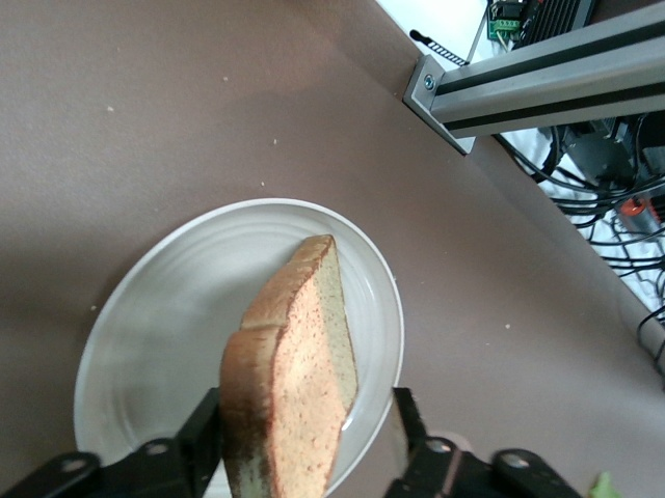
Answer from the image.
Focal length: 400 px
Tell me how far into the scene the point at (84, 30) sits, measured from the camera.
(a) 4 in
(b) 12 in
(c) 3 in
(d) 7 in
Answer:
(d) 7 in
Estimate the distance between the camera and the point at (58, 244).
(a) 46 in
(b) 7 in
(c) 13 in
(d) 25 in
Answer:
(b) 7 in
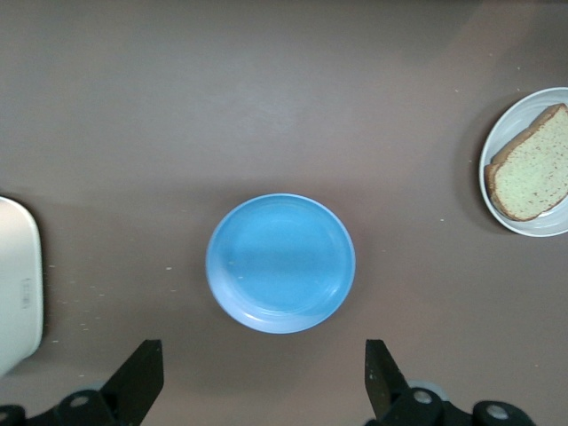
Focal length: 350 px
Tell me how far into the scene the point at (445, 389) sits, measured from the camera.
(a) 36 in
(b) 102 in
(c) 21 in
(d) 61 in
Answer:
(c) 21 in
Estimate the distance between the camera and the point at (67, 265).
(a) 18 in
(b) 12 in
Answer:
(a) 18 in
